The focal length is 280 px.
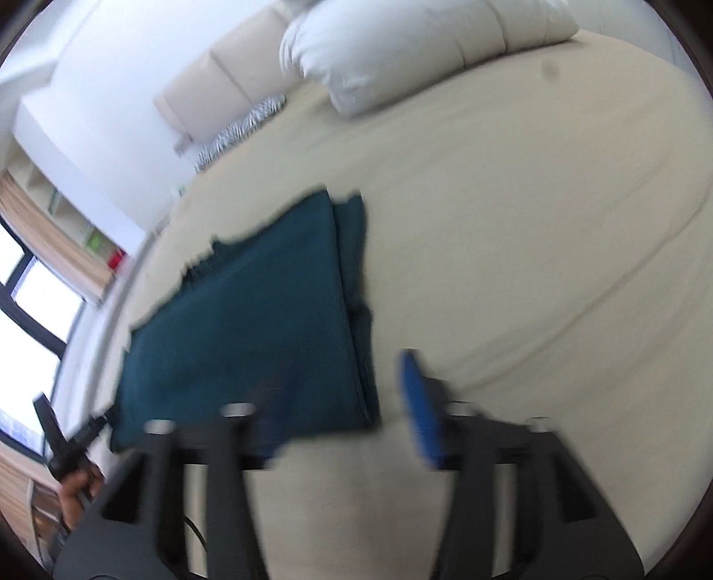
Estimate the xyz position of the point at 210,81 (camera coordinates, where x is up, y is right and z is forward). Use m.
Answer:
(1.296, -0.863, 1.214)

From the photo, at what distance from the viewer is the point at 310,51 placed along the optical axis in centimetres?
40.7

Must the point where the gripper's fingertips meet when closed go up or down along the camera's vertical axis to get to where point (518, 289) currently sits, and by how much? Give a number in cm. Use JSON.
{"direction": "up", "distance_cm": 3.5}

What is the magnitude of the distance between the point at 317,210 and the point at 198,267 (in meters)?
0.263

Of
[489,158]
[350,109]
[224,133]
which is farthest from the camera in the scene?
[224,133]

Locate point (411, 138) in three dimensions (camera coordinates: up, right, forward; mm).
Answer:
(195, 85, 317)

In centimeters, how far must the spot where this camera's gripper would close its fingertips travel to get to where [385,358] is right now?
5.3

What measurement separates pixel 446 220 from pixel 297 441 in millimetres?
204

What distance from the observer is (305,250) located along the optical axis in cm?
27.6

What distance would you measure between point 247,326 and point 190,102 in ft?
6.280

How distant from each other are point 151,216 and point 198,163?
0.910m

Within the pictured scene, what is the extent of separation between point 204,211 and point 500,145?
27.51 inches

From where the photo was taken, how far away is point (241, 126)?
121.1cm

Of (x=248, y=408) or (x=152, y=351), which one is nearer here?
(x=248, y=408)

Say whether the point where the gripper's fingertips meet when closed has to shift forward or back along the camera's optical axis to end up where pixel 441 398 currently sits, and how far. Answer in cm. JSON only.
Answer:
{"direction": "back", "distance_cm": 4.8}

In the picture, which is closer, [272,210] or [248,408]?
[248,408]

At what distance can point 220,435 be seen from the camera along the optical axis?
0.209 feet

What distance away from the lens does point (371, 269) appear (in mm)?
227

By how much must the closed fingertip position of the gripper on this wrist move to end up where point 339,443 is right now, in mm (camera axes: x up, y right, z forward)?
(-63, -6, 27)

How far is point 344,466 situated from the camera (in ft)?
0.478

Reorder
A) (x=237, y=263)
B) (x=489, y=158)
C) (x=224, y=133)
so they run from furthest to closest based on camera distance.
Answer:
(x=224, y=133), (x=237, y=263), (x=489, y=158)

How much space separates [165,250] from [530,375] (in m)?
0.877

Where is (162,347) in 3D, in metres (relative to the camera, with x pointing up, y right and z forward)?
(-0.091, -0.281, 0.347)

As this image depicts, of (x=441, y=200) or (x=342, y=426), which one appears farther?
(x=441, y=200)

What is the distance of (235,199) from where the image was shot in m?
0.557

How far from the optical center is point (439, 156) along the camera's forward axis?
26.5cm

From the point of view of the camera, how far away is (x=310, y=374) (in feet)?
0.637
